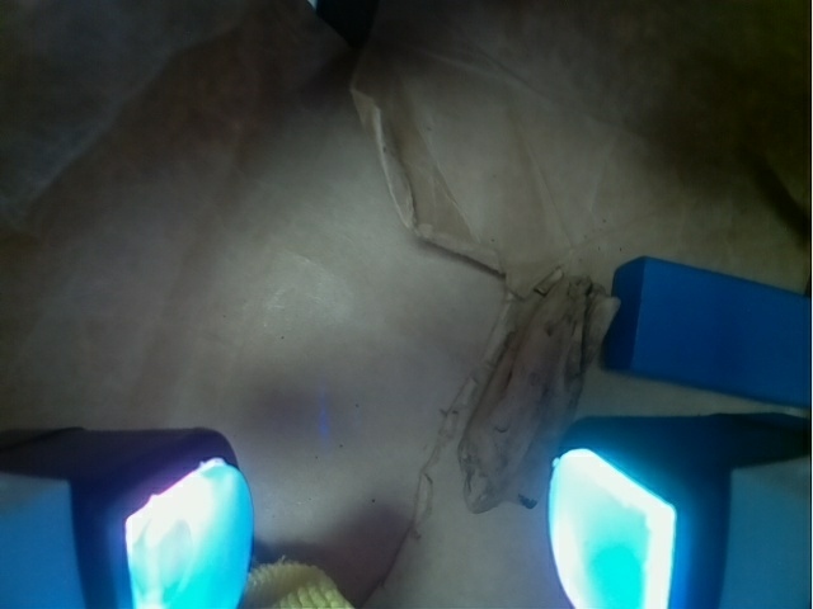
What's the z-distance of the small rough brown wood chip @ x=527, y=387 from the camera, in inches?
3.8 inches
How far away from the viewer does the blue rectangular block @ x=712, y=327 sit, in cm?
9.9 centimetres
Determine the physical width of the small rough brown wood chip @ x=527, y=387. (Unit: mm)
22 millimetres
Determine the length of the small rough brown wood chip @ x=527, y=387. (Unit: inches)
2.6 inches
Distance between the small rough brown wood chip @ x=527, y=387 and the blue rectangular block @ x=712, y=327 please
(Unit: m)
0.050 metres
